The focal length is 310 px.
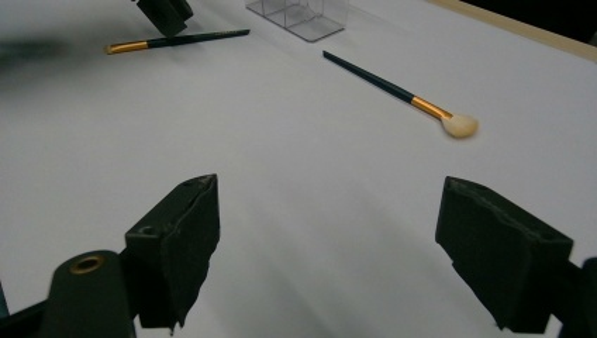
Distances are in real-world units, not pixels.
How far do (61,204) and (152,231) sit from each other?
0.599 ft

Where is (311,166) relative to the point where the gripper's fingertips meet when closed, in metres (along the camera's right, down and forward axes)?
(0.001, -0.008, 0.107)

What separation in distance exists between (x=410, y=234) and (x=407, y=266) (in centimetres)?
2.1

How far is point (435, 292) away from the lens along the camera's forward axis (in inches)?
6.39

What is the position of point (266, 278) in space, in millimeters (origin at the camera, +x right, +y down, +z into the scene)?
(-17, 60, 167)

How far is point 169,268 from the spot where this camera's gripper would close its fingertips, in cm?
6.1

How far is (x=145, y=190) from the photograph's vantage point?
8.11 inches

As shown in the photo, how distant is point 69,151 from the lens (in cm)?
23.0

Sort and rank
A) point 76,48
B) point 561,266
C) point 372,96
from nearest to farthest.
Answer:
point 561,266, point 372,96, point 76,48

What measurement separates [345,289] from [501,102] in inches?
8.80

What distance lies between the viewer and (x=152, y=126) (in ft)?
0.81

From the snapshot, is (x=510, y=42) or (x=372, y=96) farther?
(x=510, y=42)

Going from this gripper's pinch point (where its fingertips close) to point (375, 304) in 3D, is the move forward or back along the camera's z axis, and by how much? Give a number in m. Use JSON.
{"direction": "forward", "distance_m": 0.046}

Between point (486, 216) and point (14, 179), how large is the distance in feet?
0.92

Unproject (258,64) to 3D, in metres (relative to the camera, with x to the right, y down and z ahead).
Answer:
(-0.040, -0.105, 0.306)

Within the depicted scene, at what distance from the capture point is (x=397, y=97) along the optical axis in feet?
0.89

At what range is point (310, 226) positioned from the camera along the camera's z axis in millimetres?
188

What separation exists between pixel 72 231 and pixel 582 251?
0.995ft

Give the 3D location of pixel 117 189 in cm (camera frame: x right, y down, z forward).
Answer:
(-12.3, 1.4, 20.7)

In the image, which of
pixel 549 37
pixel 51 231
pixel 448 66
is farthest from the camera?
pixel 549 37

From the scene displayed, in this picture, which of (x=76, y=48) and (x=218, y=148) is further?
(x=76, y=48)

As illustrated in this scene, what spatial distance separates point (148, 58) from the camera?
0.31 meters

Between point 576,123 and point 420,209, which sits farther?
point 576,123

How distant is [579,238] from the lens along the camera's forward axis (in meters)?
0.18

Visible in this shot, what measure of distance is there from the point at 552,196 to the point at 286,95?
8.31 inches

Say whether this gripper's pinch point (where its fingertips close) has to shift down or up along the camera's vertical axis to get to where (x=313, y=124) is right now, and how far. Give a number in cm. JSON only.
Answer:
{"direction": "up", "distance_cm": 4.2}

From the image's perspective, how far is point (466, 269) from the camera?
85mm
